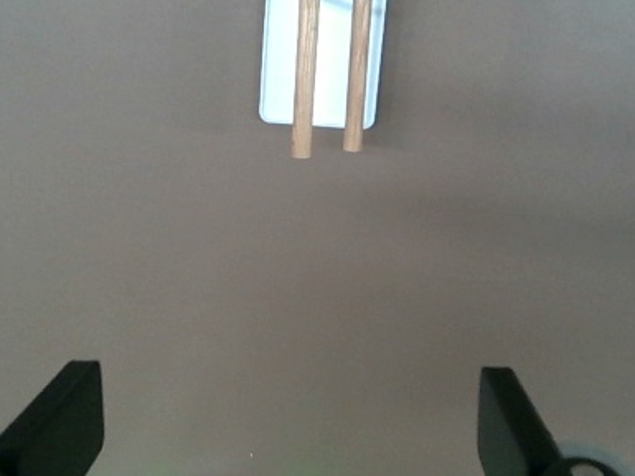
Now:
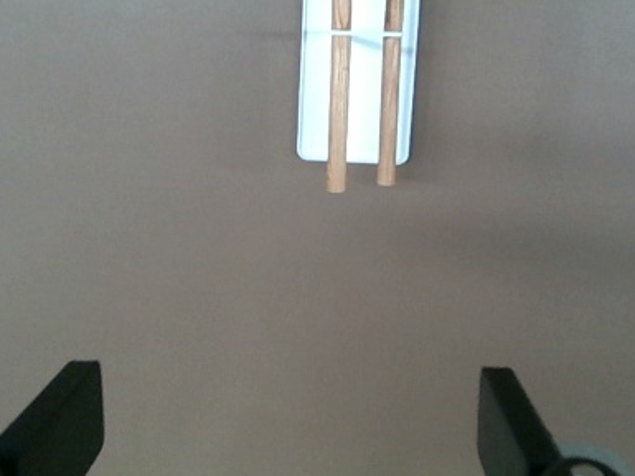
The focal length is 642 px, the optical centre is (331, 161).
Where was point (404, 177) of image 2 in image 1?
[370, 142]
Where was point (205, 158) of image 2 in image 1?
[162, 119]
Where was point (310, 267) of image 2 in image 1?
[272, 233]
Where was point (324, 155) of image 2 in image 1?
[288, 118]
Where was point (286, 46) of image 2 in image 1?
[249, 3]
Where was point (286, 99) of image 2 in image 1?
[248, 59]
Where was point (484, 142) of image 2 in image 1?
[451, 108]
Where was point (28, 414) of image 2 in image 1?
on the gripper
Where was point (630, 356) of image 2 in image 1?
[587, 322]
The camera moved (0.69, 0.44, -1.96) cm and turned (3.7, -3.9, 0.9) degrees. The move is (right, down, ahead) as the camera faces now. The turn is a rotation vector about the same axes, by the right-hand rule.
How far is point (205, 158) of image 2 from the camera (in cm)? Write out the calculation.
Same point in image 1: (162, 119)
Lens distortion: small
Without the rotation = (162, 119) rotated by (-3.7, 3.9, -0.9) degrees = (208, 163)
Parallax in y = 163 - 158 = 5 px, too small to triangulate
Depth ~ 62.3 cm
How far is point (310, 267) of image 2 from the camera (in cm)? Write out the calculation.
Same point in image 1: (272, 233)
Lens distortion: small
Without the rotation = (272, 233) rotated by (-3.7, 3.9, -0.9) degrees = (317, 276)
Parallax in y = 276 - 267 = 9 px, too small to triangulate
Depth ~ 64.2 cm
